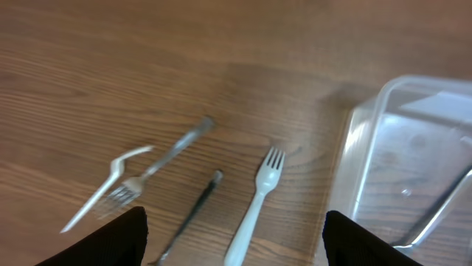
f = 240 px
> How much more forward travel do the fingers need to be level with the metal fork located at column 159, row 166 (m)? Format: JSON
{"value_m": 0.187}
> In this picture, the thin pale plastic fork located at column 101, row 191 is left of the gripper or right? Format: JSON
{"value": "left"}
> tool tip to the dark utensil located at column 202, row 199, distance please
Give it in m. Format: JSON
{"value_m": 0.216}
> how far ahead of the gripper tips is the thin pale plastic fork located at column 101, row 191 along its axis
Give it in m. Format: JSON
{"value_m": 0.177}
> Looking at the image, how far left or right of the fingertips is the metal fork located at column 159, row 166 (m)? Format: JSON Count right as positive.
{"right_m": -0.099}
